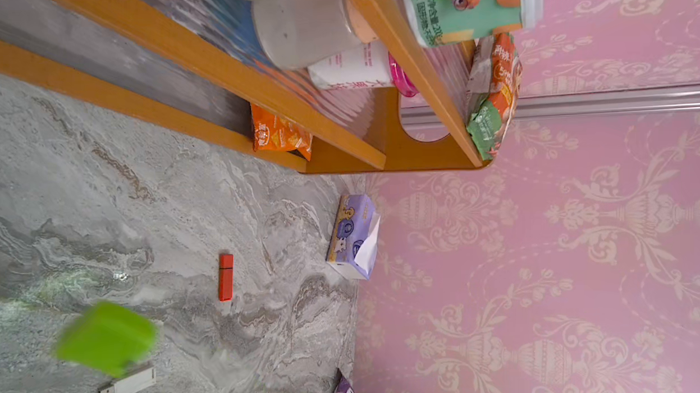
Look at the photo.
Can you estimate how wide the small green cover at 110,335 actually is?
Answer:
7.4 cm
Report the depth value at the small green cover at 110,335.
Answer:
35.4 cm
